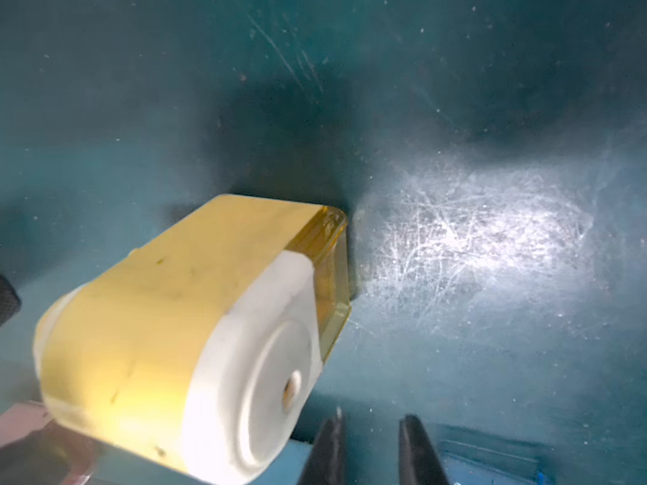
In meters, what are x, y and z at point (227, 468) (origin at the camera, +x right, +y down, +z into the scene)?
(-0.022, 0.049, 0.100)

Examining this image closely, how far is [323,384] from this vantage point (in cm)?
20.9

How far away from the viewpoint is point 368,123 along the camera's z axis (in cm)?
13.9

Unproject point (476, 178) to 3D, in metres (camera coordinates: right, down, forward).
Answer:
(0.052, -0.020, 0.133)

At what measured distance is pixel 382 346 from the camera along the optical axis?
0.183 meters

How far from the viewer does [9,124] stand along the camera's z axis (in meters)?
0.210

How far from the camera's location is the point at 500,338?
15.7 cm

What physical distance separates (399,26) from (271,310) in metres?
0.088

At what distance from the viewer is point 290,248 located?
12.9 centimetres

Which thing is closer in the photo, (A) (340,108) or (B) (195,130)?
(A) (340,108)

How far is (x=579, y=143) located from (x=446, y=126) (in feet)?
0.131

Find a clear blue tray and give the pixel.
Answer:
(493, 482)

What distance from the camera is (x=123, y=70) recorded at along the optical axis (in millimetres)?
169

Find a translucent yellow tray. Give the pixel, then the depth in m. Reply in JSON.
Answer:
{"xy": [333, 272], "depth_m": 0.146}

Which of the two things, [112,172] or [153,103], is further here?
[112,172]

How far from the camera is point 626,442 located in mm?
156

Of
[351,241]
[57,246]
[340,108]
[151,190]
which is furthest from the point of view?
[57,246]

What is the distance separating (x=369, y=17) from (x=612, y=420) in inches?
6.58

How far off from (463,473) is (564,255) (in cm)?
11.8
